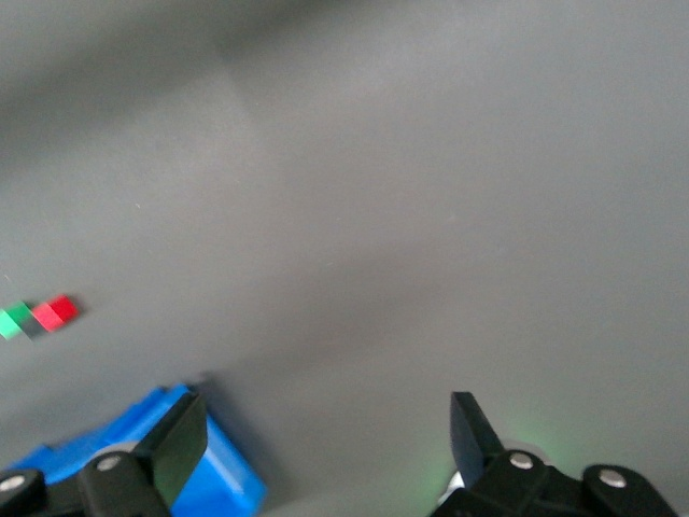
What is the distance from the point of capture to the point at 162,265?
24.82 inches

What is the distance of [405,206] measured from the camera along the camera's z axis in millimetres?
585

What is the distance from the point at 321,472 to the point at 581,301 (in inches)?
20.72

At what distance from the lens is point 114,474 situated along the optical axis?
10.1cm

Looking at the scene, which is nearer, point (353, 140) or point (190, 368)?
point (353, 140)

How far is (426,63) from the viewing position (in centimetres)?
52.5

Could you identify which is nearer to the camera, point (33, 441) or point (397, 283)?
point (397, 283)

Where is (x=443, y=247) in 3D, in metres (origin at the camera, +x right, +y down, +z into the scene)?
(0.138, -0.019, 0.602)

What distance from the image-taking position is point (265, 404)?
0.70m

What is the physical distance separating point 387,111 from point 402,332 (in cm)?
32.6

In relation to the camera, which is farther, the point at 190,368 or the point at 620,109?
the point at 190,368

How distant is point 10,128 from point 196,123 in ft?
0.87

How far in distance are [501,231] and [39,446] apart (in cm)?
88.6

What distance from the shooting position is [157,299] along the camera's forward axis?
64.9cm

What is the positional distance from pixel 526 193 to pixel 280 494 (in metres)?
0.68

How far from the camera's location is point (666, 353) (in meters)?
0.64

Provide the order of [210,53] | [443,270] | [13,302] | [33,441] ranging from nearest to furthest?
[210,53]
[443,270]
[13,302]
[33,441]

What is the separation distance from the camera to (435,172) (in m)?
0.57

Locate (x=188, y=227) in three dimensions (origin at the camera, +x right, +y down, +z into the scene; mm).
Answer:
(-232, -47, 609)

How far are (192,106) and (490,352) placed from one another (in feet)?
1.86

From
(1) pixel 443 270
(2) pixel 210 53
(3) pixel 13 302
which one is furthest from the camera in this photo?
(3) pixel 13 302

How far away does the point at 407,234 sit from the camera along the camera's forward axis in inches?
23.55

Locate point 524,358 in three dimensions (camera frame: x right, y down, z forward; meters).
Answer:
(0.280, 0.154, 0.654)
